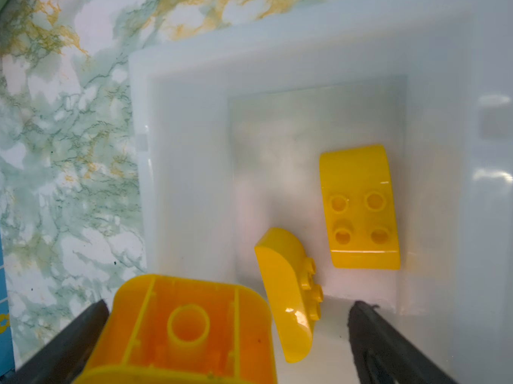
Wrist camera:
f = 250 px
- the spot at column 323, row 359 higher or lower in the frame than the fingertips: Lower.
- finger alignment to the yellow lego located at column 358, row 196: Right 69 mm, up 19 mm.
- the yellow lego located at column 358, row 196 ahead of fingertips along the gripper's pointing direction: 48 mm.
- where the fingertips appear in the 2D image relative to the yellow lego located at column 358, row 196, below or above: Below.
